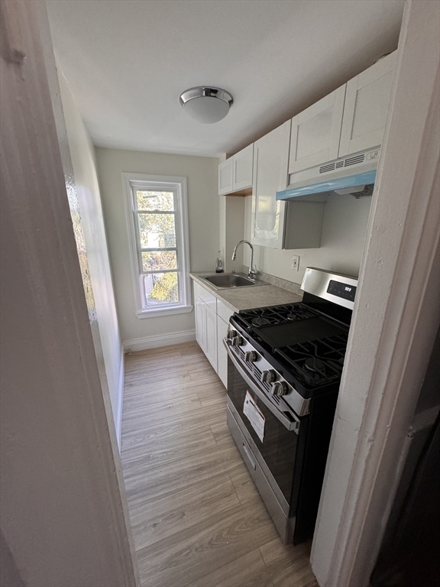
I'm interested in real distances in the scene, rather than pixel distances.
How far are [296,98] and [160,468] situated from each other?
2.61 metres

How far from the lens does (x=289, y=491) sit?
1.04m

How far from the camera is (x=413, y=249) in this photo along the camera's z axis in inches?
21.8

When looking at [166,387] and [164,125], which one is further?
[166,387]

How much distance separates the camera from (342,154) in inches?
46.4

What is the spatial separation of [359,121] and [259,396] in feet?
4.61

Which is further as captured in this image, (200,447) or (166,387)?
(166,387)

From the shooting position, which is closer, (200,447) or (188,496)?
(188,496)

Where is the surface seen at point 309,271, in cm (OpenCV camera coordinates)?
(67, -16, 172)

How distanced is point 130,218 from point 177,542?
2727mm

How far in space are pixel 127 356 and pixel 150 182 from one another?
2.10 m

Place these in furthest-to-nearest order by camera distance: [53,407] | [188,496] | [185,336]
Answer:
[185,336], [188,496], [53,407]

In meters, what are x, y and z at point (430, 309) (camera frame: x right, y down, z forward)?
(0.56, 0.04, 0.61)

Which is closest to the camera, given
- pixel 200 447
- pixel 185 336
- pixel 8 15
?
pixel 8 15

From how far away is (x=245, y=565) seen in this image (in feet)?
3.56

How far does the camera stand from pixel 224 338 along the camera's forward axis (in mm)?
1572

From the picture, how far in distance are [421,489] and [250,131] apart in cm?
245

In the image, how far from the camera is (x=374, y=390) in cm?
68

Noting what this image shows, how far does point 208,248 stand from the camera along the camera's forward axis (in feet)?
9.90

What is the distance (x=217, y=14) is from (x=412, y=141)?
0.98m

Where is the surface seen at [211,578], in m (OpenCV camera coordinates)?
(-0.04, 1.30, 1.05)

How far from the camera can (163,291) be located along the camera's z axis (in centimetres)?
309

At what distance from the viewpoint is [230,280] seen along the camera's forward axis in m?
2.84
